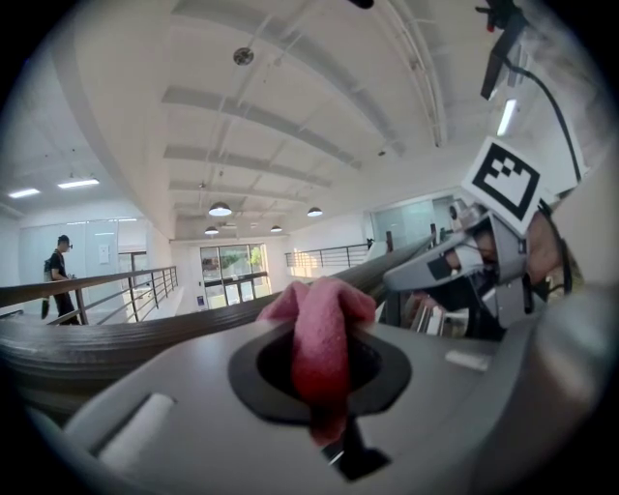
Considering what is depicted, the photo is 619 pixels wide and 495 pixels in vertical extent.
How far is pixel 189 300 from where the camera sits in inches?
202.24

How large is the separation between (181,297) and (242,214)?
4372 mm

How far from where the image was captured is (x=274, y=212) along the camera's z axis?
22.991 feet

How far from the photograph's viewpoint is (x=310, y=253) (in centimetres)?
685.0

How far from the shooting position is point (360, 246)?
17.563 feet

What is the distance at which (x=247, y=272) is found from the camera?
701.0 centimetres

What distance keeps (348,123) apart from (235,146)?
9.151 ft

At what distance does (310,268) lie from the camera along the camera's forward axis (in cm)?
684.8

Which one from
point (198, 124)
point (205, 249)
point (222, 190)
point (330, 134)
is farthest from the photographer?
point (205, 249)

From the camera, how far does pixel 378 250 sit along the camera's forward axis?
3.981 m

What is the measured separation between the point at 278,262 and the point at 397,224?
584.9cm

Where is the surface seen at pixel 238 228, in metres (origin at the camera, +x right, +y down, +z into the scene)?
(-3.118, -0.529, 5.858)

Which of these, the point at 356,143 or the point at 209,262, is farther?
the point at 209,262

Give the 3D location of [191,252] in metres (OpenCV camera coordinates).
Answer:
(-5.486, 0.553, 5.604)

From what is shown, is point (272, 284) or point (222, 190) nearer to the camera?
point (222, 190)

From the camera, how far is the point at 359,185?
16.568ft

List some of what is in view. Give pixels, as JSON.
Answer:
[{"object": "handrail", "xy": [117, 334]}, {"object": "cloth", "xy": [321, 334]}]

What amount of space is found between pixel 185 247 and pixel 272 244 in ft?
13.590
